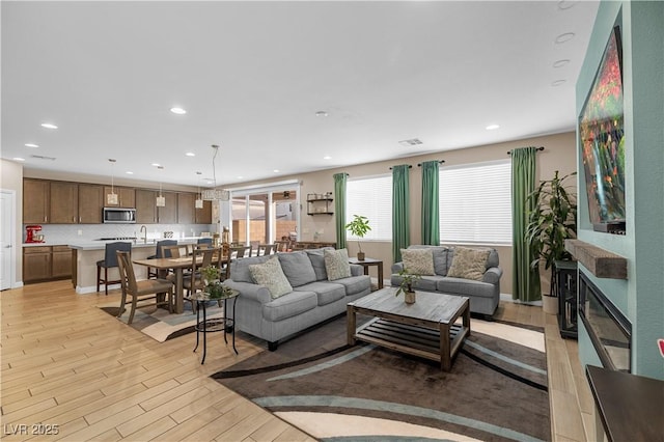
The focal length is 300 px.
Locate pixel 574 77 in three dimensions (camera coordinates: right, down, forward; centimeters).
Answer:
(229, -136, 284)

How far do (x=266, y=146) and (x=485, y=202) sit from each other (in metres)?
3.94

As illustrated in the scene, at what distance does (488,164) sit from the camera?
5.22 meters

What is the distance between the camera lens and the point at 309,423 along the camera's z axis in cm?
199

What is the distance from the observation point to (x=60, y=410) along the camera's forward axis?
7.14 ft

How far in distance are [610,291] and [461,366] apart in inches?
55.8

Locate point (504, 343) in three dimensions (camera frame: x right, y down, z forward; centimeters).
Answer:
(188, 134, 326)

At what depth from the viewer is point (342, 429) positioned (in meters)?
1.94

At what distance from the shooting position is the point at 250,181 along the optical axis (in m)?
9.02

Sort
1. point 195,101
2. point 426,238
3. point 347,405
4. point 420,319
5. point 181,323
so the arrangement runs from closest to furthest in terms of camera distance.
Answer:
point 347,405, point 420,319, point 195,101, point 181,323, point 426,238

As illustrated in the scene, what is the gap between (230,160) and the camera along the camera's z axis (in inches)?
244

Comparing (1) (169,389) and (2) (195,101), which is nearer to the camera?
(1) (169,389)

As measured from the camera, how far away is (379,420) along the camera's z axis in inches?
79.1

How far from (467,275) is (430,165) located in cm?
221

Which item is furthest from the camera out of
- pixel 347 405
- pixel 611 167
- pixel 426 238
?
pixel 426 238

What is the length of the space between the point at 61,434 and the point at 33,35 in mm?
2719

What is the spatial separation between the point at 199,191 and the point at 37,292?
16.3 ft

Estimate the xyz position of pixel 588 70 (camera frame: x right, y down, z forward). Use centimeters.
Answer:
(195, -115, 228)

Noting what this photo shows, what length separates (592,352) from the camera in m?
2.15

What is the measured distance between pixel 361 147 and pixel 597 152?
3693mm

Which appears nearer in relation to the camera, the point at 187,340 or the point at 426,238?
the point at 187,340

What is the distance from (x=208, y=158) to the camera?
19.7 feet

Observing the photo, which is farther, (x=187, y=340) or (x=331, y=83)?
(x=187, y=340)
